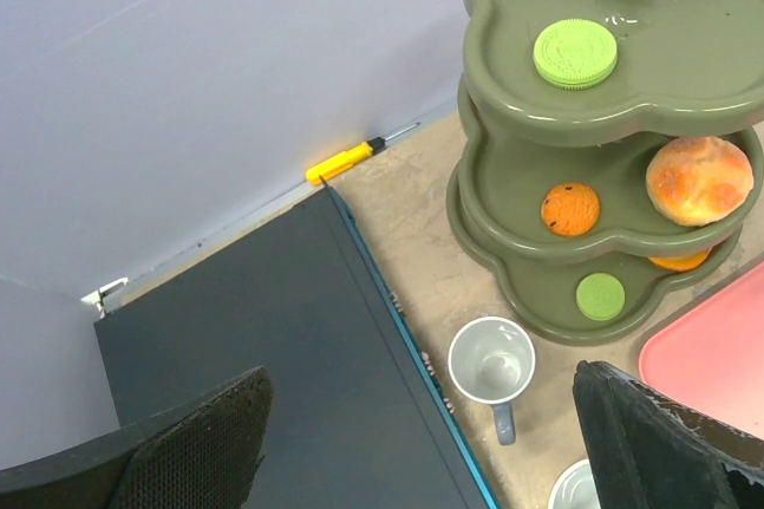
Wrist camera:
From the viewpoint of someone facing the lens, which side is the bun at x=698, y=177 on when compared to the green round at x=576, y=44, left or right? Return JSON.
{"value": "left"}
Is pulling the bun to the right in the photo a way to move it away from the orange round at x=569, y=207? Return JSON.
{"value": "yes"}
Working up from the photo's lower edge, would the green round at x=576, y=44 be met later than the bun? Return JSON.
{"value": "yes"}
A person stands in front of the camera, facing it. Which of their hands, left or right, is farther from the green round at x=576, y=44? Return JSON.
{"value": "right"}
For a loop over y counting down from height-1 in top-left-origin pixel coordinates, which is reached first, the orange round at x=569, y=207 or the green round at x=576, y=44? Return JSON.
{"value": "the orange round"}
